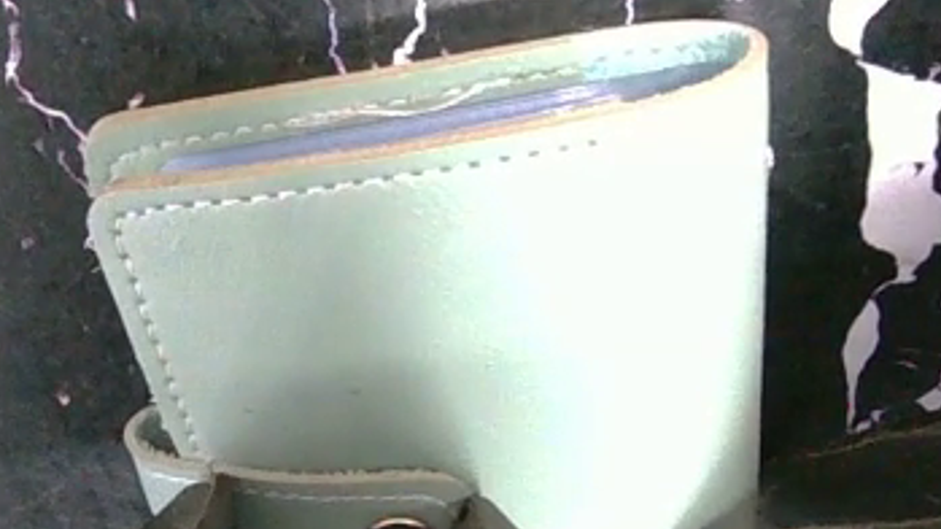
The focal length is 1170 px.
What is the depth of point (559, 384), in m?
0.14
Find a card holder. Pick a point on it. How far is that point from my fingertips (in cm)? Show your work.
Where the fingertips would meet: pixel (337, 510), depth: about 14.9 cm
Card holder: pixel (438, 249), depth: about 13.0 cm
Ahead = object depth - fingertip depth = 13.0 - 14.9 = -1.9 cm
Right of the fingertips: about 1.1 cm
Down from the fingertips: about -3.1 cm
Distance = sqrt(ahead^2 + right^2 + down^2) = sqrt((-1.9)^2 + 1.1^2 + (-3.1)^2) = 3.8 cm
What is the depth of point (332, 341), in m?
0.14
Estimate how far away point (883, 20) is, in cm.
13.4
